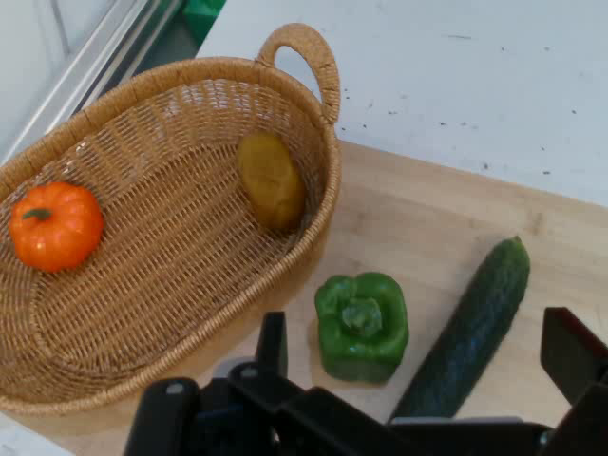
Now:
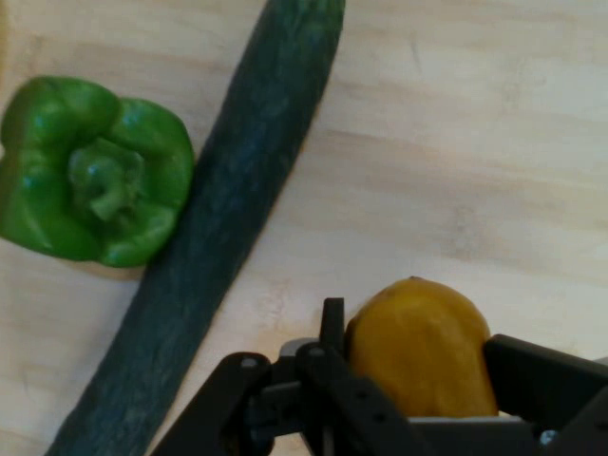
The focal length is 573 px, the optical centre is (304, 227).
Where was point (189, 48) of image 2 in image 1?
[451, 283]
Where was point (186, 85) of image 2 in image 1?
[448, 304]
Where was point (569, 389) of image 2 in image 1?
out of view
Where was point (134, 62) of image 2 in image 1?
[416, 285]
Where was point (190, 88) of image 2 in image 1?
[450, 307]
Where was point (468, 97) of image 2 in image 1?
out of view
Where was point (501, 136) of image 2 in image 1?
out of view
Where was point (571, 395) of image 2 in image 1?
out of view
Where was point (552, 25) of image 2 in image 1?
out of view
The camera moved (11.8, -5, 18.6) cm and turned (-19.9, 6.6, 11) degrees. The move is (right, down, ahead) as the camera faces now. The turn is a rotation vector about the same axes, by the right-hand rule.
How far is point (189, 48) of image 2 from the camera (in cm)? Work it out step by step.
In image 1: (451, 283)
Lens distortion: small
Corrected for the turn = (451, 283) rotated by (19.9, -6.6, -11) degrees = (375, 59)
Disparity in x = 375 − 189 = 186 px
Pixels from centre = 375 − 304 = 71 px
Depth = (focal length × move right − pixels from centre × move ahead) ÷ disparity = (573 × 11.8 − 71 × 18.6) ÷ 186 = (6761.4 − 1320.6) ÷ 186 = 5440.8 ÷ 186 = 29.3 cm
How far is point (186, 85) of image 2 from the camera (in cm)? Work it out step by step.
In image 1: (448, 304)
Lens distortion: small
Corrected for the turn = (448, 304) rotated by (19.9, -6.6, -11) degrees = (374, 81)
Disparity in x = 374 − 186 = 188 px
Pixels from centre = 374 − 304 = 70 px
Depth = (focal length × move right − pixels from centre × move ahead) ÷ disparity = (573 × 11.8 − 70 × 18.6) ÷ 188 = (6761.4 − 1302) ÷ 188 = 5459.4 ÷ 188 = 29.0 cm
